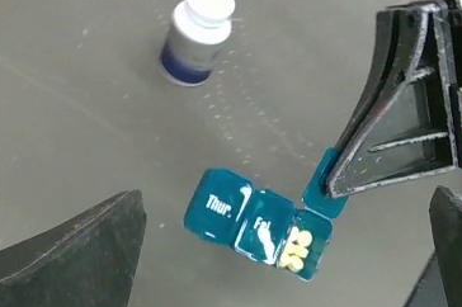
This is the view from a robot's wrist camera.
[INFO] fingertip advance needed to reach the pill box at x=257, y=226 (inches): 2.4
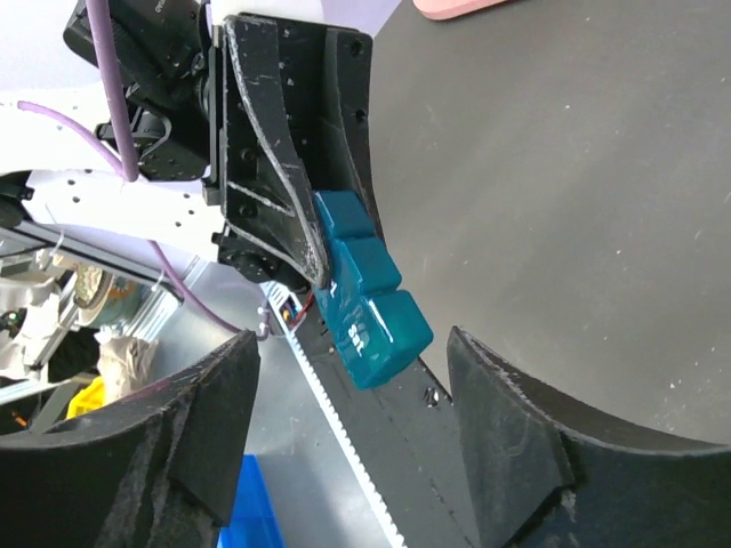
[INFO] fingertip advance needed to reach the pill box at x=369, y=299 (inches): 1.0
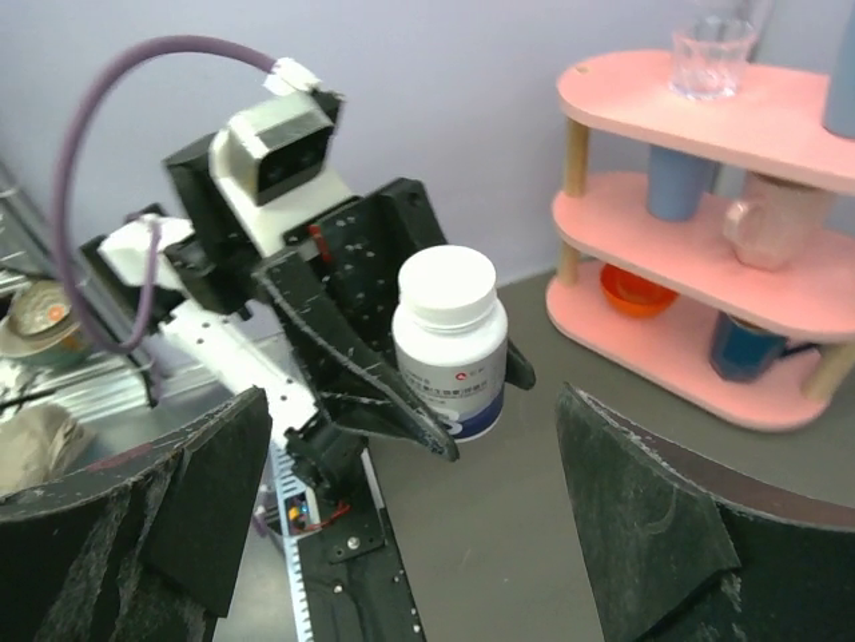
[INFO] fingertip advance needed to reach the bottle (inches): 2.0
